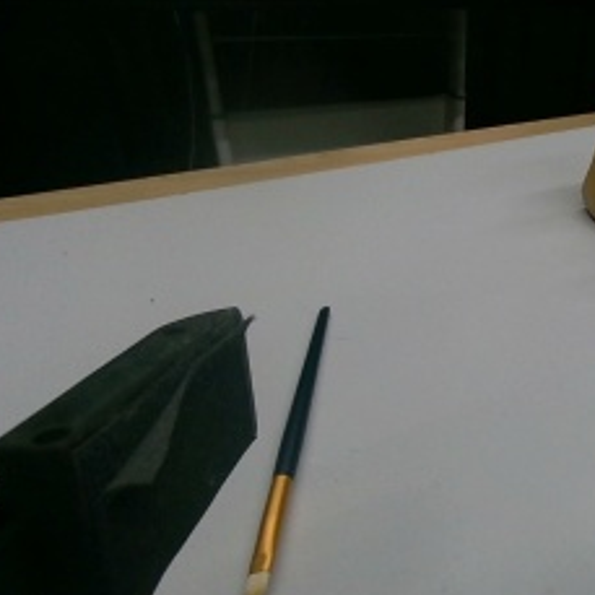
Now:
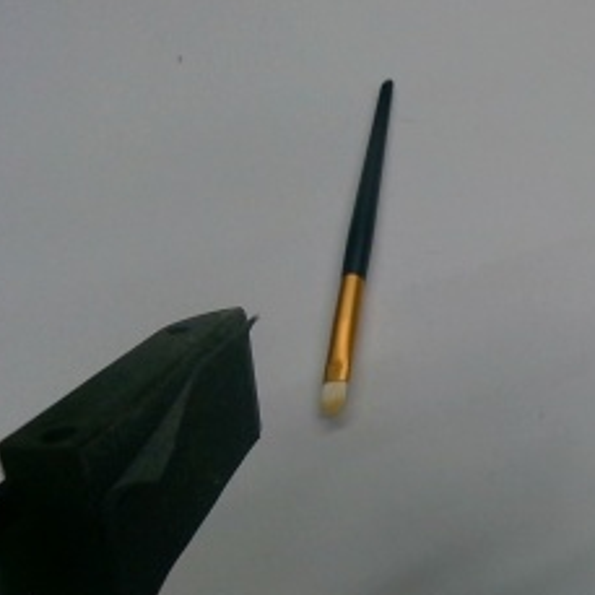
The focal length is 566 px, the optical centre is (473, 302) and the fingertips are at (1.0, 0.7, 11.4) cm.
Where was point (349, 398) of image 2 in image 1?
[271, 587]
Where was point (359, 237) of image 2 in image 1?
[290, 441]
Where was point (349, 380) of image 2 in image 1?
[272, 570]
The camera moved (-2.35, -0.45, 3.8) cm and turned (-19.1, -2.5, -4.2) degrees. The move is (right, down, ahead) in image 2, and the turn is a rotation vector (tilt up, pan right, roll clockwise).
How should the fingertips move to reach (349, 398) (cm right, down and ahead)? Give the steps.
Match in image 1: (271, 587)
Lens distortion: small
Without the rotation = (271, 587) rotated by (19.1, 2.5, 4.2) degrees = (305, 363)
Disparity in x = 305 - 349 = -44 px
Pixels from centre = 305 - 473 = -168 px
Depth = (focal length * move right - pixels from centre * move ahead) / disparity = (566 * (-2.35) - (-168) * 3.8) / (-44) = (-1330.1 - (-638.4)) / (-44) = -691.7 / (-44) = 15.7 cm
Right of the camera = (x - centre x) * depth / focal length = (349 - 473) * 15.7 / 566 = -3.4 cm
Down from the camera = (y - centre y) * depth / focal length = (398 - 302) * 15.7 / 566 = 2.7 cm
Offset = (right, down, depth) - fingertips = (-3.4, 2.7, 15.7) - (1.0, 0.7, 11.4) = (-4.4, 2.0, 4.3) cm
Between the fingers? no
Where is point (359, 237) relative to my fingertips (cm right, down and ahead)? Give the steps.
Match in image 1: (290, 441)
Lens distortion: small
Without the rotation = (290, 441) rotated by (19.1, 2.5, 4.2) degrees = (318, 237)
Disparity in x = 318 - 359 = -41 px
Pixels from centre = 318 - 473 = -155 px
Depth = (focal length * move right - pixels from centre * move ahead) / disparity = (566 * (-2.35) - (-155) * 3.8) / (-41) = (-1330.1 - (-589)) / (-41) = -741.1 / (-41) = 18.1 cm
Right of the camera = (x - centre x) * depth / focal length = (359 - 473) * 18.1 / 566 = -3.6 cm
Down from the camera = (y - centre y) * depth / focal length = (237 - 302) * 18.1 / 566 = -2.1 cm
Offset = (right, down, depth) - fingertips = (-3.6, -2.1, 18.1) - (1.0, 0.7, 11.4) = (-4.6, -2.8, 6.7) cm
Between the fingers? no
